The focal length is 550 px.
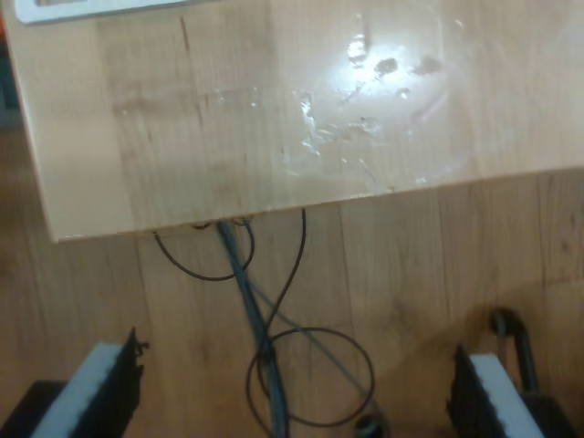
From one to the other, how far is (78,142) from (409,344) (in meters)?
0.986

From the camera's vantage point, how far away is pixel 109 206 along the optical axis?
0.953 feet

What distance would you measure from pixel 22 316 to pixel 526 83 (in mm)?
1081

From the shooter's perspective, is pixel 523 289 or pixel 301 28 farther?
pixel 523 289

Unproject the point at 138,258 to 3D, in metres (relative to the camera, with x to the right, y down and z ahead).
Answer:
(-0.312, 0.081, 1.083)

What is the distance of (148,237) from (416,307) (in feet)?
1.822

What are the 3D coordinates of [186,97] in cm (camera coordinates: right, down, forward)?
(-5.7, -6.1, 28.2)

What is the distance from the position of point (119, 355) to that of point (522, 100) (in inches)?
10.20

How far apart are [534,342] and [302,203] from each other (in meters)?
1.036

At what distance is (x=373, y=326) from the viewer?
45.00 inches

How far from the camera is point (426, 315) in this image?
1145mm

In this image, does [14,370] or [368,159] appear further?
[14,370]

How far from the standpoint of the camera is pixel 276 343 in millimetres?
1134

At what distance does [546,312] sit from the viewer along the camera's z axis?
1.160 metres

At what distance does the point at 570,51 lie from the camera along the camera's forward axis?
294mm

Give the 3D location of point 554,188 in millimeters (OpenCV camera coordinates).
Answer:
(506, -56, 1109)

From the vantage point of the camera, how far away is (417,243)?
111.0 centimetres

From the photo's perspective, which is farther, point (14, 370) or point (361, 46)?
point (14, 370)

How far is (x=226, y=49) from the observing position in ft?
0.918

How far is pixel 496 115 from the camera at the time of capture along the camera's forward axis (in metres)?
0.300

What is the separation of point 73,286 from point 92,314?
0.066 meters
